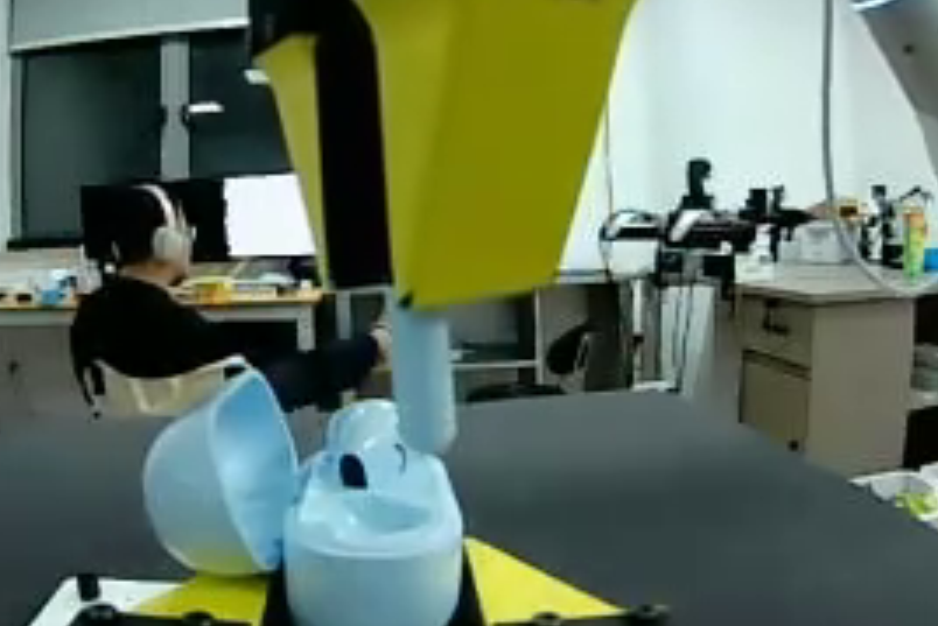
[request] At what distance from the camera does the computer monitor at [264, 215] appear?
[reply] Roughly 255.7 cm.
